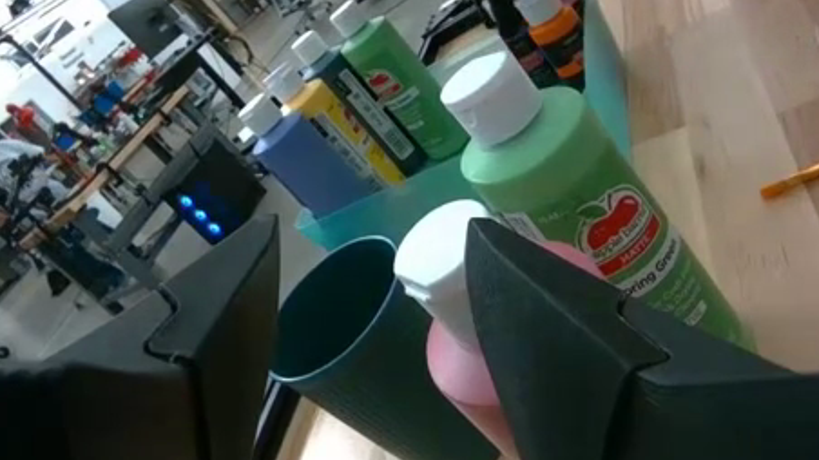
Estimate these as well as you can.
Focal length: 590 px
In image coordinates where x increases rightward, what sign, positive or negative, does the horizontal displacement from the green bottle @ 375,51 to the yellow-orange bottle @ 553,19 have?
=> Positive
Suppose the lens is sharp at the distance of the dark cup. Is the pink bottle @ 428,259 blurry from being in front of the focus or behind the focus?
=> In front of the focus
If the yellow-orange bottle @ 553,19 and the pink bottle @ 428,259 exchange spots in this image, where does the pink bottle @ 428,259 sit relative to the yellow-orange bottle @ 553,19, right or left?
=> Right
